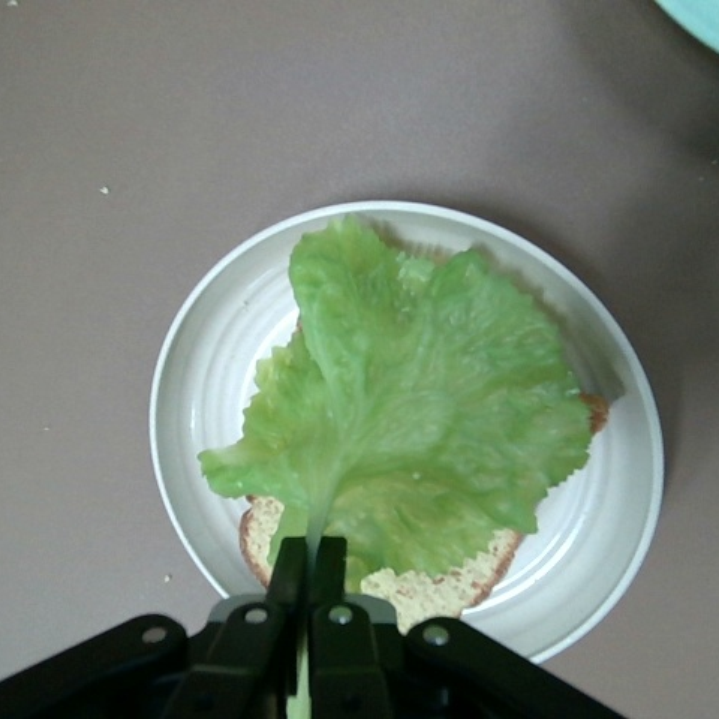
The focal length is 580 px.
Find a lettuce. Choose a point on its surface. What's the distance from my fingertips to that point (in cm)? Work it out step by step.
Where the fingertips would meet: pixel (315, 573), depth ≈ 16.4 cm
Lettuce: pixel (415, 420), depth ≈ 17.5 cm
Forward = object depth − fingertip depth = 17.5 − 16.4 = 1.1 cm
Right of the fingertips ≈ 2.9 cm
Down from the fingertips ≈ -4.2 cm
Straight-line distance = √(forward² + right² + down²) = √(1.1² + 2.9² + (-4.2)²) = 5.2 cm
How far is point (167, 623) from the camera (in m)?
0.114
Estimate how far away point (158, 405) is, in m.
0.247
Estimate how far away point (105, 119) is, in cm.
24.7
